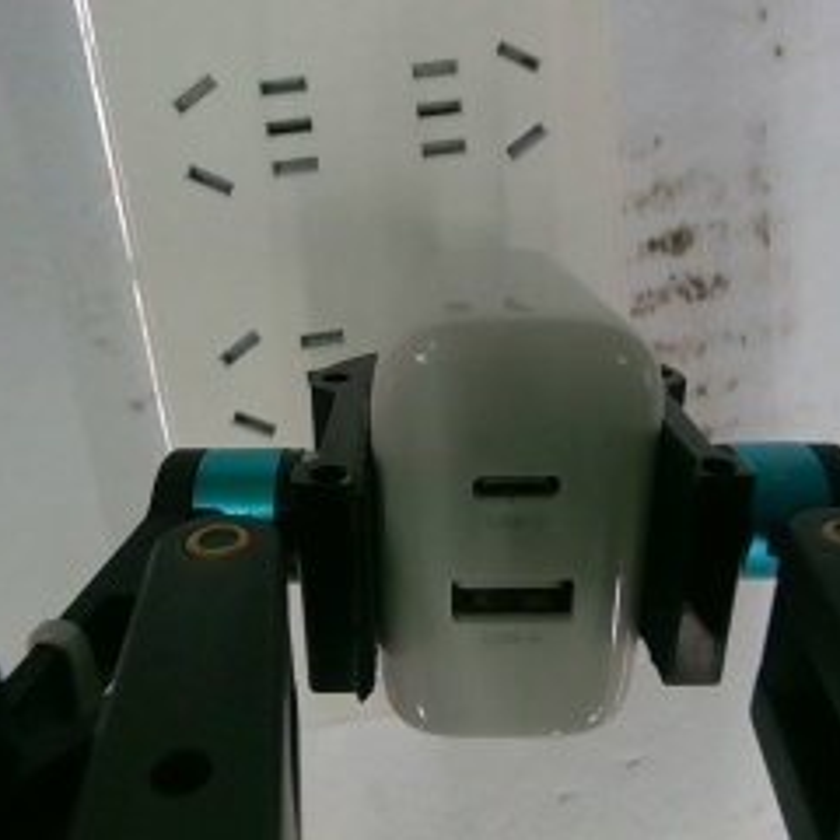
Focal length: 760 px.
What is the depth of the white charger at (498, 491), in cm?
8.9
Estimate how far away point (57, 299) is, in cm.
15.4
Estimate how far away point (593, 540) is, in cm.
9.0
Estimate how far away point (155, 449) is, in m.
0.162
